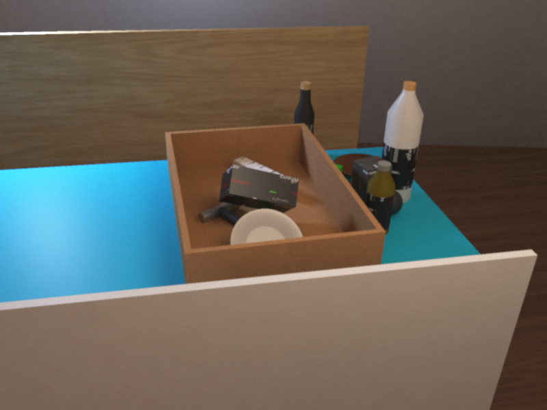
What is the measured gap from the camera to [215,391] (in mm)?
1101

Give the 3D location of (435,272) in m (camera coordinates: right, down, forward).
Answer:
(0.307, 0.128, 1.057)

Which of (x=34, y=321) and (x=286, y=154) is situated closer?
(x=34, y=321)

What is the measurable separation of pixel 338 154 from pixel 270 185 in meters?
0.510

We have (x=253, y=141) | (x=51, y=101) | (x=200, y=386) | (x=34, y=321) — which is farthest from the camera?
(x=51, y=101)

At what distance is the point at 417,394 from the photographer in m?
1.226

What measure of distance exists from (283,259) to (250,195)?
0.713 feet

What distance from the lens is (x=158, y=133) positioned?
75.14 inches

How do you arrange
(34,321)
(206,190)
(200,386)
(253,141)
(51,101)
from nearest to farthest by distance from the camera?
(34,321) → (200,386) → (206,190) → (253,141) → (51,101)

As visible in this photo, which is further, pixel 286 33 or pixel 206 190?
pixel 286 33

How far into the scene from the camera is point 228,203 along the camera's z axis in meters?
1.387

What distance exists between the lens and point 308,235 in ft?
4.317

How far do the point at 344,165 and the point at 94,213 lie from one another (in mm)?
716

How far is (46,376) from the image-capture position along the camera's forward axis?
1001mm

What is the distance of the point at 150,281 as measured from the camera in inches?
45.50

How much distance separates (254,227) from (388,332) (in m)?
0.353

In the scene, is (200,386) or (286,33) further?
(286,33)

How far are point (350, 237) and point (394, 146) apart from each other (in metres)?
0.388

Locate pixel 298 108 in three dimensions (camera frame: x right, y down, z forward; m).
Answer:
(0.073, -0.280, 1.622)

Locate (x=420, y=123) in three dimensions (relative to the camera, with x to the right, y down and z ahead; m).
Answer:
(0.360, -0.201, 1.369)

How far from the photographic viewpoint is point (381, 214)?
4.247 feet

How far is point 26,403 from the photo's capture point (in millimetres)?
1023

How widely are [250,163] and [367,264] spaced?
0.533 meters
